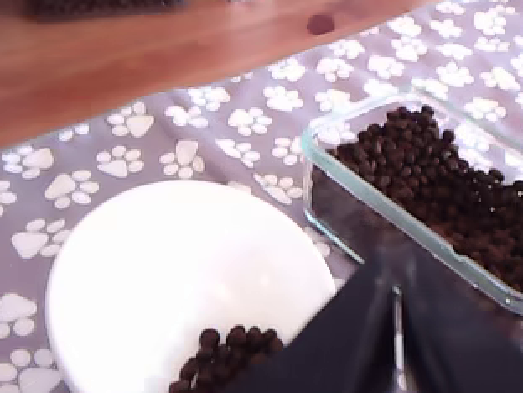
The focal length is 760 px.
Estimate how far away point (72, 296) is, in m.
0.319
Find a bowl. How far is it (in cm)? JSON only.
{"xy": [166, 262], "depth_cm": 36.9}
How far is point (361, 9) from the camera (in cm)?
74.8
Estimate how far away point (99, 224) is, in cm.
34.5
